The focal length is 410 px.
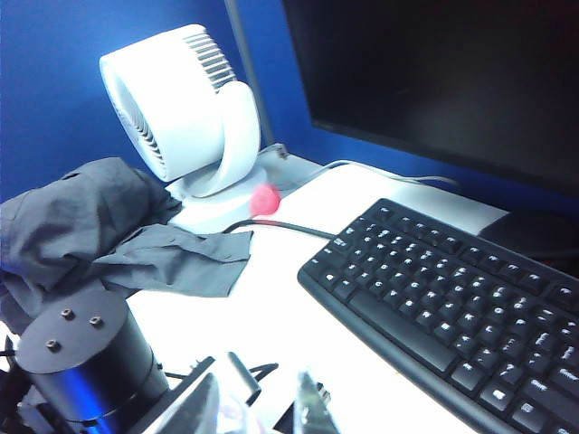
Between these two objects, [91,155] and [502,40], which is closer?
[502,40]

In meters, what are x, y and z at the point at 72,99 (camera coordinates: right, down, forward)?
(-0.338, -0.178, 0.631)

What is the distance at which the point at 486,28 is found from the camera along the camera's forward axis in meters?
0.264

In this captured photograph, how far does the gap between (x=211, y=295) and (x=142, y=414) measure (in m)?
0.225

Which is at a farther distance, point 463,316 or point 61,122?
point 61,122

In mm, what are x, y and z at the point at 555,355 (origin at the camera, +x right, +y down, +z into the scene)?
(191, 103, 303)

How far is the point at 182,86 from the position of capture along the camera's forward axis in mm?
531

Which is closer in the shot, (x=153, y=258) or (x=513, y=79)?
(x=513, y=79)

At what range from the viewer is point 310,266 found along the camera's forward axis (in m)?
0.454

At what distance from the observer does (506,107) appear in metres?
0.284

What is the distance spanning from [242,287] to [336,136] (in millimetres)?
313

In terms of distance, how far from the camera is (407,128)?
1.199 feet

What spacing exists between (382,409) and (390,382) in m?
0.024

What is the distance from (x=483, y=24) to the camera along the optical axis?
0.264m

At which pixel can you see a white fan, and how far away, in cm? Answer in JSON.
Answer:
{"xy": [185, 108], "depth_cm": 53.5}

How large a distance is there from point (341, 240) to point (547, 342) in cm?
21.6

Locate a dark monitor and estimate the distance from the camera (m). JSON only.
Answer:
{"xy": [442, 81], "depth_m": 0.311}

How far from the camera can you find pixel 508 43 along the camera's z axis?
259 mm

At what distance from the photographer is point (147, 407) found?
10.02 inches

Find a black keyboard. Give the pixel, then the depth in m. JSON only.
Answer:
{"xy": [451, 297], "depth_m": 0.366}
